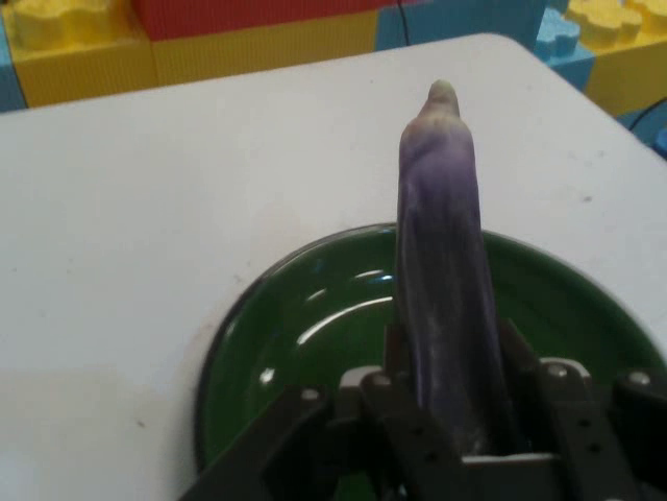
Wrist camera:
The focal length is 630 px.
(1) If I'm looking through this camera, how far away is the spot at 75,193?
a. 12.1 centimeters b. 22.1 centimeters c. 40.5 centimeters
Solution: c
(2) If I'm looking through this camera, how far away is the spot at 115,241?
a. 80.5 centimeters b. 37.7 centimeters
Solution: b
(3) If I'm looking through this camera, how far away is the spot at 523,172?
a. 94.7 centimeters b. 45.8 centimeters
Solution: b
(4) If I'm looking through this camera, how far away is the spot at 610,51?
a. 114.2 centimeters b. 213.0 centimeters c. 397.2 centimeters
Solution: a
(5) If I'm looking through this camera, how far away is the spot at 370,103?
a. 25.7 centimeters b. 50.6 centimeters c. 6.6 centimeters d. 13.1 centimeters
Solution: b
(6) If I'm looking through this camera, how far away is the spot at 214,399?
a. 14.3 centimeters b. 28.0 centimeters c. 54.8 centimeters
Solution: b
